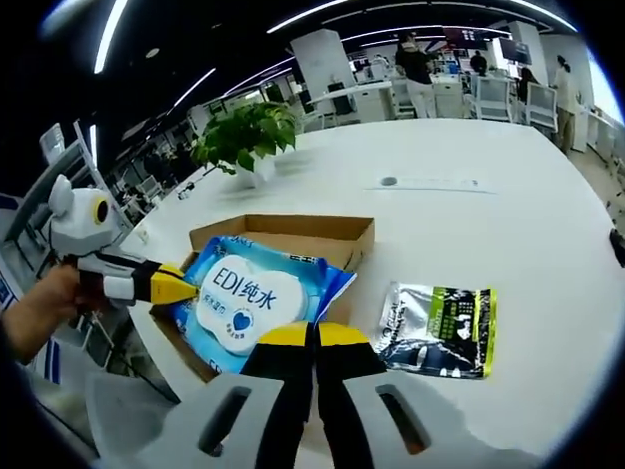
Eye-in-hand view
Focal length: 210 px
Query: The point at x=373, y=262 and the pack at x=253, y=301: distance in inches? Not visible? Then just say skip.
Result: 8.8 inches or so.
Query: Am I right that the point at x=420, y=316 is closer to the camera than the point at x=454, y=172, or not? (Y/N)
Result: Y
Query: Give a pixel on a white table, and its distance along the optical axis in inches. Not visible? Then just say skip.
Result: x=471, y=193, 13.5 inches
